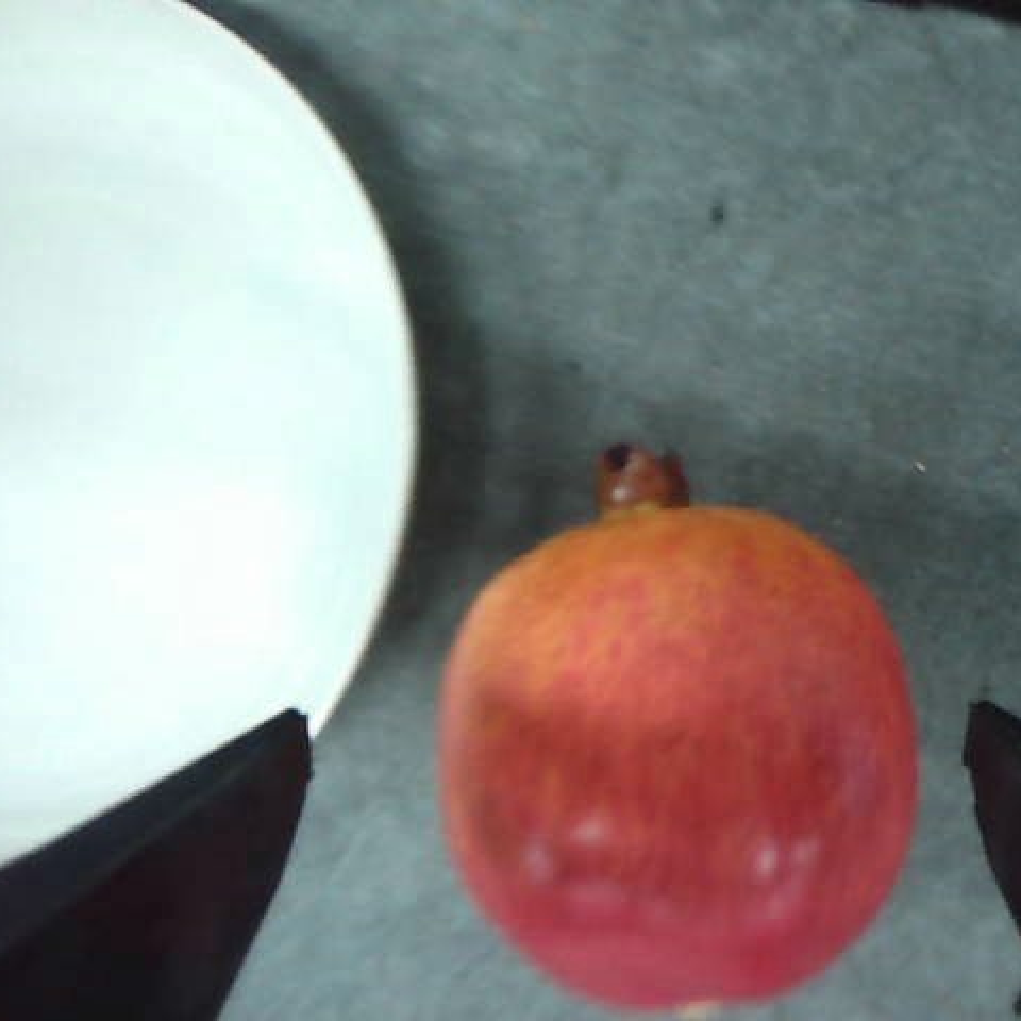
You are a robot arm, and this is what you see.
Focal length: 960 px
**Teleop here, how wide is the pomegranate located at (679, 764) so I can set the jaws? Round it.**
About 7 cm across.

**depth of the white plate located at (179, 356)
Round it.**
Depth: 21 cm.

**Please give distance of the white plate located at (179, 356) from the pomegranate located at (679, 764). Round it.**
It's about 15 cm.

